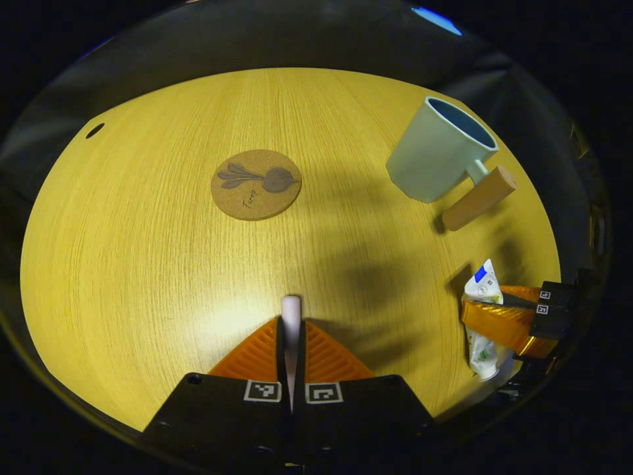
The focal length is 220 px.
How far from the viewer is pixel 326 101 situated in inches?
9.81

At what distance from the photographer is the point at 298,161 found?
7.70 inches

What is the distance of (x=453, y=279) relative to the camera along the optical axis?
0.177m

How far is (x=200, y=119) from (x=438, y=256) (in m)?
0.342

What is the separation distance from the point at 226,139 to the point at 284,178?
0.098m

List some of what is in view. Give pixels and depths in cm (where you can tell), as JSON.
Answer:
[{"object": "cup", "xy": [437, 158], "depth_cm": 13.6}, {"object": "coaster", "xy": [256, 185], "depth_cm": 17.7}, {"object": "counter", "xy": [136, 264], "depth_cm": 13.7}, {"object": "pale pink toothbrush", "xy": [290, 311], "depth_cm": 13.8}, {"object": "toothpaste", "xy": [483, 353]}]

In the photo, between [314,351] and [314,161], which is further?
[314,161]

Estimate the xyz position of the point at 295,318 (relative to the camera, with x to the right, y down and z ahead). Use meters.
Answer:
(-0.013, 0.064, 0.136)

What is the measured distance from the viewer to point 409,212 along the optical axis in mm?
193

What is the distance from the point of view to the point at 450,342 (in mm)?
157

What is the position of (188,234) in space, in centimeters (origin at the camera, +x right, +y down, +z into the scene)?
(-11.0, -0.3, 15.8)

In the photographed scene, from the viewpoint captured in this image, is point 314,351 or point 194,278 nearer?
point 314,351

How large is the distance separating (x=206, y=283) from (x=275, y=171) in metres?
0.127

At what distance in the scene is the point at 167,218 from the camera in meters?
0.159

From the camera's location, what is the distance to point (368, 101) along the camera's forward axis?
0.881 ft

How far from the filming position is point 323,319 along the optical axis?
0.150m

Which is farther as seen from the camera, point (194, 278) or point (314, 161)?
point (314, 161)

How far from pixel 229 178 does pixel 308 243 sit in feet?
0.330
